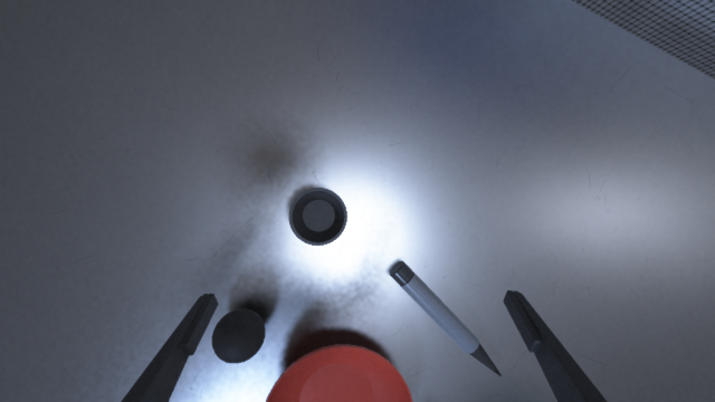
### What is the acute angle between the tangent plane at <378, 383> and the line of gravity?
58 deg

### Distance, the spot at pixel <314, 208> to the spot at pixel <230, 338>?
0.119 m

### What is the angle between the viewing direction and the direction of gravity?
7 deg

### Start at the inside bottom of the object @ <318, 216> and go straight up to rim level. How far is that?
0.034 m

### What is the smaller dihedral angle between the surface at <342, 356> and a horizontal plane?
34 deg

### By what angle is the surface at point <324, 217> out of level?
0 deg

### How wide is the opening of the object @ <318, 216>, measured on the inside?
0.041 m

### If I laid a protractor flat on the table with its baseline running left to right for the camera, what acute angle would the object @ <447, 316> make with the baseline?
46 deg

